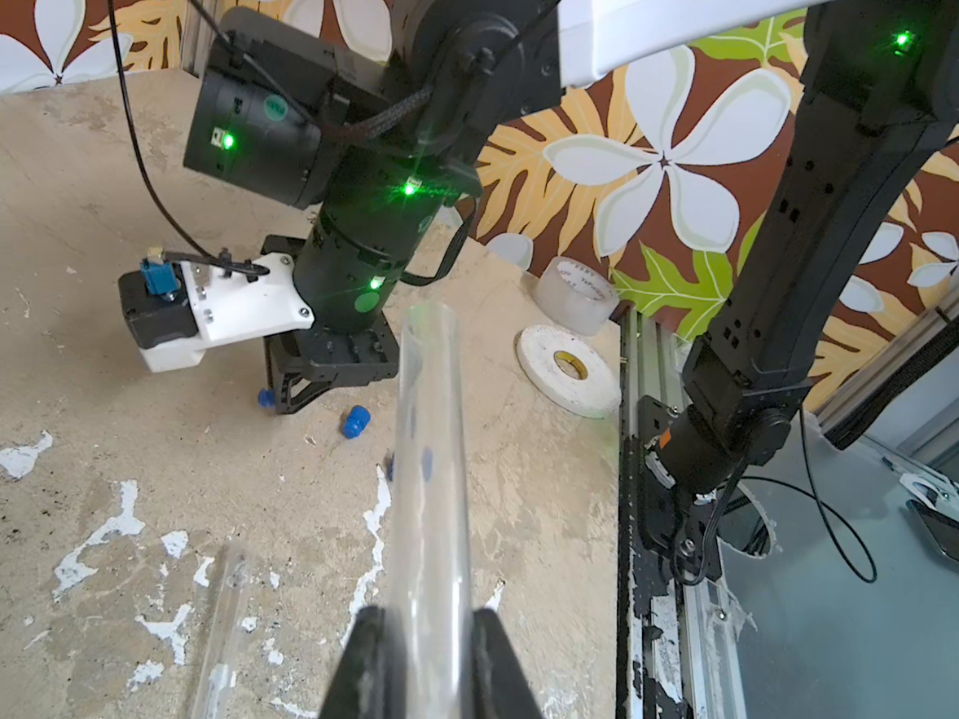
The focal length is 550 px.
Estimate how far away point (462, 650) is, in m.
0.080
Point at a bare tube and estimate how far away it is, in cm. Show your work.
Position in the image: (425, 573)
Edge pixels: (387, 567), (468, 563)
Size in pixels = sqrt((468 - 387)**2 + (567 - 563)**2) = 81 px
Actual size ~ 1.3 cm
Depth = focal length * actual size / size in pixels = 550 * 1.3 / 81 = 8.8 cm
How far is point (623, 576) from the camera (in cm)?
42.8
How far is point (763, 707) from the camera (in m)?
0.386
